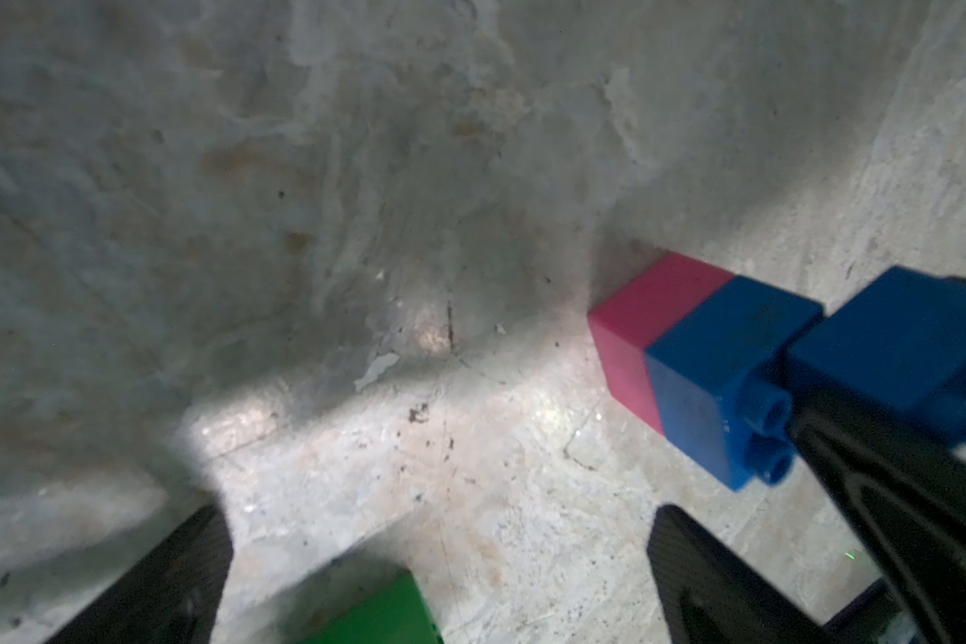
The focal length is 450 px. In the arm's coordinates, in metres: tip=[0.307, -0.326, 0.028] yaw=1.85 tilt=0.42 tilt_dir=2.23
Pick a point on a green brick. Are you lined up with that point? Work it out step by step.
Green brick: pixel (373, 618)
Going straight down, the gripper lands at: (409, 457)
Gap right in the picture ≈ -0.011 m
Gap up in the picture ≈ -0.039 m
Picture right, in the arm's axes = (cos(yaw), sin(yaw)) = (cos(1.85), sin(1.85)) = (-0.276, 0.961)
Picture up, in the arm's axes = (-sin(yaw), cos(yaw)) = (-0.961, -0.276)
Move = gap right × picture right + gap up × picture up = -0.011 × (-0.276, 0.961) + (-0.039) × (-0.961, -0.276) = (0.041, 0.000) m
Goal = tip + move = (0.307, -0.326) + (0.041, 0.000) = (0.348, -0.326) m
Length of the move = √(0.041² + 0.000²) = 0.041 m
Lined up (within 0.02 m)? 0.041 ≥ 0.02, so no
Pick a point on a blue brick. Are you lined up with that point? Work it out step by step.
Blue brick: pixel (721, 356)
Going straight down, the gripper lands at: (409, 457)
Gap right in the picture ≈ 0.064 m
Gap up in the picture ≈ 0.028 m
Picture right, in the arm's axes = (cos(yaw), sin(yaw)) = (cos(1.85), sin(1.85)) = (-0.276, 0.961)
Picture up, in the arm's axes = (-sin(yaw), cos(yaw)) = (-0.961, -0.276)
Move = gap right × picture right + gap up × picture up = 0.064 × (-0.276, 0.961) + 0.028 × (-0.961, -0.276) = (-0.045, 0.054) m
Goal = tip + move = (0.307, -0.326) + (-0.045, 0.054) = (0.262, -0.272) m
Length of the move = √((-0.045)² + 0.054²) = 0.070 m
Lined up (within 0.02 m)? 0.070 ≥ 0.02, so no
